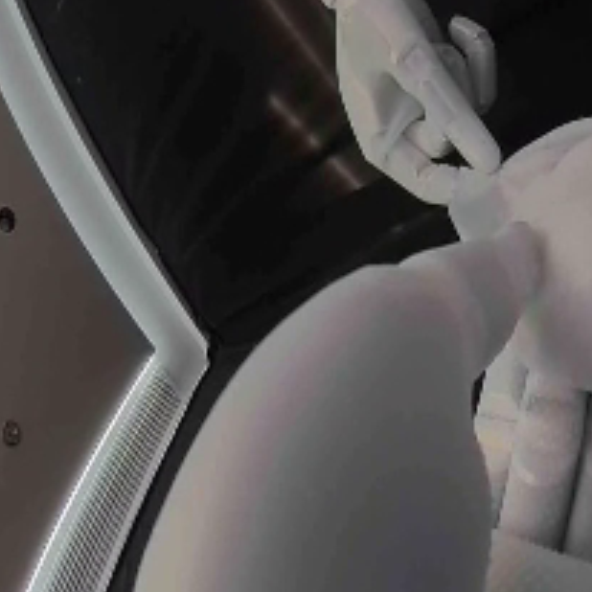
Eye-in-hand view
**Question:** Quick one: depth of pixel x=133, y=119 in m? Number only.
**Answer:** 1.34

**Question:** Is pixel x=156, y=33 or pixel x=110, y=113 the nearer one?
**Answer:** pixel x=156, y=33

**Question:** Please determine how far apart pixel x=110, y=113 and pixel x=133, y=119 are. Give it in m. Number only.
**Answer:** 0.12

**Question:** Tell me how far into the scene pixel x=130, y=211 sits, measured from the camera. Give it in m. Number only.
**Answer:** 1.49

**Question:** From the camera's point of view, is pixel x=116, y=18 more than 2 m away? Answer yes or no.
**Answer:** No.

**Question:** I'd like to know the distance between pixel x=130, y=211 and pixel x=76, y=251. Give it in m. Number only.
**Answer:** 0.25

